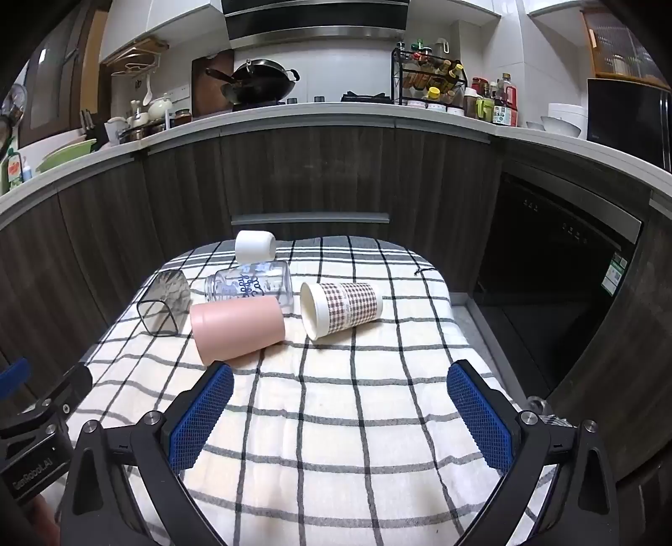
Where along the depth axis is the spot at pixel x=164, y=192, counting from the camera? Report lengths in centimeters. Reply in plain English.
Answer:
The spot at pixel x=164, y=192 appears at a camera distance of 81.5cm.
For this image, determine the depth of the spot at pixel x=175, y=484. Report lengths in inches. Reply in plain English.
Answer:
Measured from the camera, the spot at pixel x=175, y=484 is 1.5in away.
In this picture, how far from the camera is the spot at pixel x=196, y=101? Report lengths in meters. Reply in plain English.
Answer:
The spot at pixel x=196, y=101 appears at a camera distance of 1.010m.
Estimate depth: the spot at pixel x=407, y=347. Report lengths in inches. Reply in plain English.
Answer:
Seen from the camera, the spot at pixel x=407, y=347 lies at a depth of 12.4in.
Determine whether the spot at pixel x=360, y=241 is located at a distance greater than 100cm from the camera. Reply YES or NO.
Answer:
NO
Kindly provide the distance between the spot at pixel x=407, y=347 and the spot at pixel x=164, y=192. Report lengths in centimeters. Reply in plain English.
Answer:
A straight line from the spot at pixel x=407, y=347 to the spot at pixel x=164, y=192 would be 104.4cm long.
